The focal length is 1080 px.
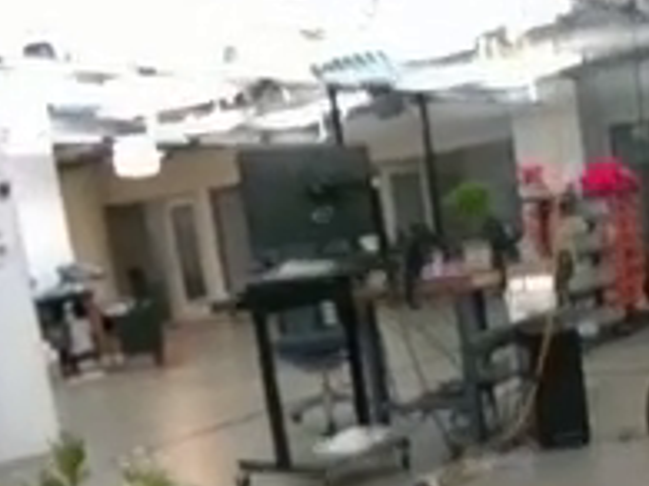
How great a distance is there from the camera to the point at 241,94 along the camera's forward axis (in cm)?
474.7

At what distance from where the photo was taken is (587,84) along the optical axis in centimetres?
439.0

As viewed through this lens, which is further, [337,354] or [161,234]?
[161,234]

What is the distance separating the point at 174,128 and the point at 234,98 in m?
0.28

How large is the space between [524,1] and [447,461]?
76.99 inches

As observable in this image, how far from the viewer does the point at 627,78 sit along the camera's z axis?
14.256 ft

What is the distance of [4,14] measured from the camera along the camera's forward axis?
469.9cm

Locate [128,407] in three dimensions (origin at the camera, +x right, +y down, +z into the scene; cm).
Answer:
(-78.0, 68.4, 464.0)

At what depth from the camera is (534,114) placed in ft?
14.55

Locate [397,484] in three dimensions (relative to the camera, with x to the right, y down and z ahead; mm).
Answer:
(241, 800, 3565)

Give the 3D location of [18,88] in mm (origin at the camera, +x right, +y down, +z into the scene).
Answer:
(-1179, -597, 4775)

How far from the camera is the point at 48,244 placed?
15.731ft

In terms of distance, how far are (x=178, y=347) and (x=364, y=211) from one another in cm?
128.7

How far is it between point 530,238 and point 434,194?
0.43 m

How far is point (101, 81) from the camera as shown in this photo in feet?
15.70

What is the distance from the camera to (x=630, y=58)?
4334 mm

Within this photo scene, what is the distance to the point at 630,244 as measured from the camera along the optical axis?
4121 millimetres

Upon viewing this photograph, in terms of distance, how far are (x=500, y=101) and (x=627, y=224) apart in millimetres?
752

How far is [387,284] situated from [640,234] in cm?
100.8
